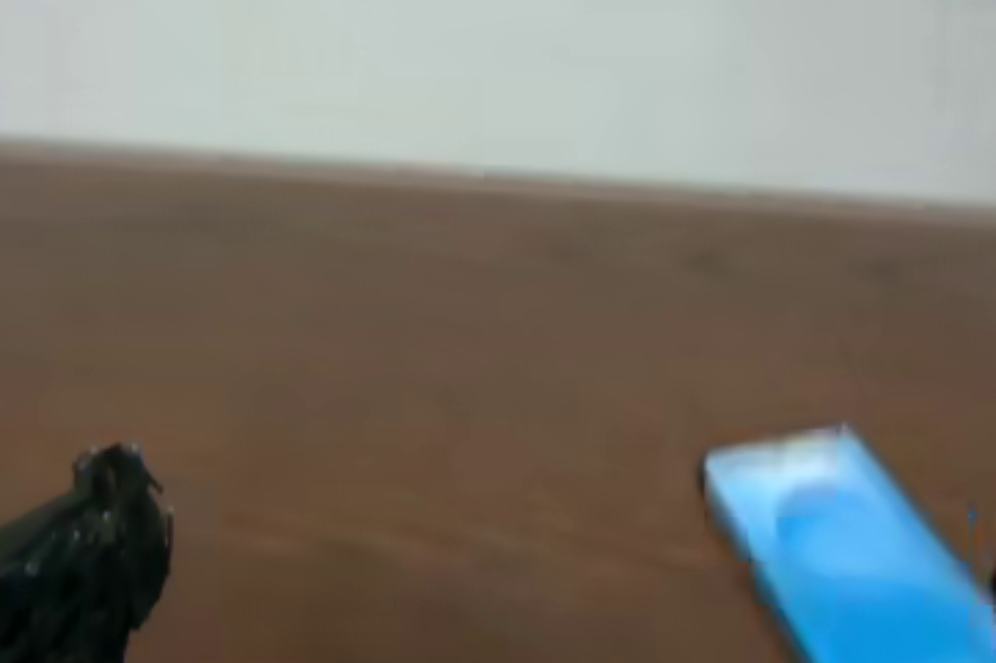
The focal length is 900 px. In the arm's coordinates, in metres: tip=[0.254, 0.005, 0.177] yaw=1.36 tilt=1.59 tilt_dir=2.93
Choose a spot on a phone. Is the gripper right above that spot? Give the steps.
Phone: pixel (859, 579)
Spot straight below the gripper: below the image
Gap right in the image ~ 0.111 m
Gap up in the image ~ 0.163 m
Image right, in the arm's axes = (cos(yaw), sin(yaw)) = (cos(1.36), sin(1.36)) = (0.209, 0.978)
Image up, in the arm's axes = (-sin(yaw), cos(yaw)) = (-0.978, 0.209)
Move = gap right * image right + gap up * image up = 0.111 * (0.209, 0.978) + 0.163 * (-0.978, 0.209) = (-0.136, 0.143) m
Target = tip + move = (0.254, 0.005) + (-0.136, 0.143) = (0.118, 0.148) m
Length of the move = sqrt((-0.136)**2 + 0.143**2) = 0.197 m
Lined up (within 0.02 m)? 0.197 >= 0.02, so no
